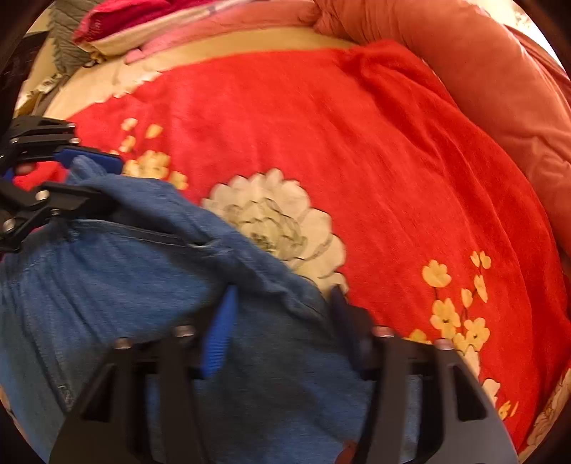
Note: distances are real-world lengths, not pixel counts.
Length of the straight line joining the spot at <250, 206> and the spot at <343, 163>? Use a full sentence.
The spot at <250, 206> and the spot at <343, 163> are 8 cm apart.
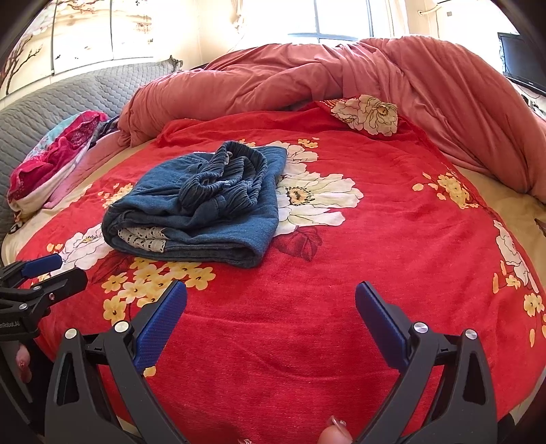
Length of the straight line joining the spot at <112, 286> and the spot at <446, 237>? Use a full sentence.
The spot at <112, 286> and the spot at <446, 237> are 32 cm apart.
